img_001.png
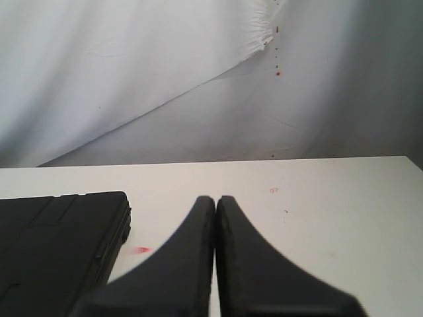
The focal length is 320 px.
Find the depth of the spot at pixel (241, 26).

31.9 inches

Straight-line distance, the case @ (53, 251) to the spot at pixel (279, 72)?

26.5 inches

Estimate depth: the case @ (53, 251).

15.0 inches

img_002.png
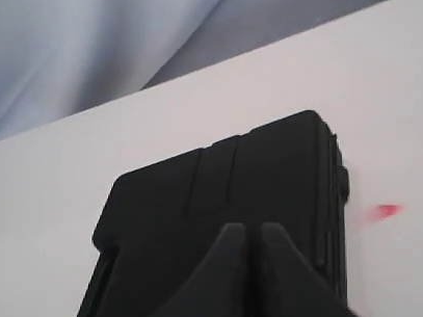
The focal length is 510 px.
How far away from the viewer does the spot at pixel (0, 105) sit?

40.5 inches

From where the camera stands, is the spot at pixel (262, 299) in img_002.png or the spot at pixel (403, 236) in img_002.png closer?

The spot at pixel (262, 299) in img_002.png

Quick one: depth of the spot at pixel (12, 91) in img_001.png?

34.7 inches

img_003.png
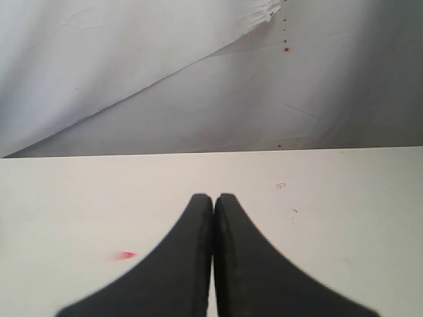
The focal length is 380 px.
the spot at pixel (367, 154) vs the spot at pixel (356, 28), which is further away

The spot at pixel (356, 28)

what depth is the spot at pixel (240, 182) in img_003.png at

23.7 inches

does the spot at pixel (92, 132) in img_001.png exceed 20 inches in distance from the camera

Yes

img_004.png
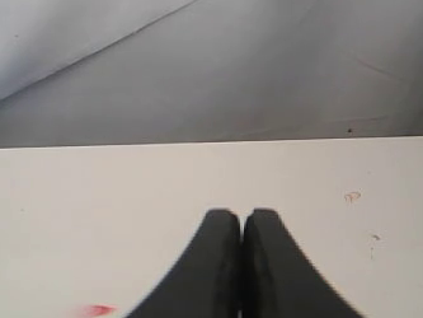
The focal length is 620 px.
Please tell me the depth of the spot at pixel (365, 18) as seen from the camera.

33.9 inches

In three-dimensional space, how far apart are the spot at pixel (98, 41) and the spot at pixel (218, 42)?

6.9 inches

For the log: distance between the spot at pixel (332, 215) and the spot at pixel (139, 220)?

6.8 inches

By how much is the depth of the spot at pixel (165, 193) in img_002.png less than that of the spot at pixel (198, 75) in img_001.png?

17.2 inches

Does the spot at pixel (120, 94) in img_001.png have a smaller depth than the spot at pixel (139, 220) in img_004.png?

No

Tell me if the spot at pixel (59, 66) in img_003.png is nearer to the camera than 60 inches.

Yes

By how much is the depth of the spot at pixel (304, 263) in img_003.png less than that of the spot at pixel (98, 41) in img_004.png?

18.5 inches

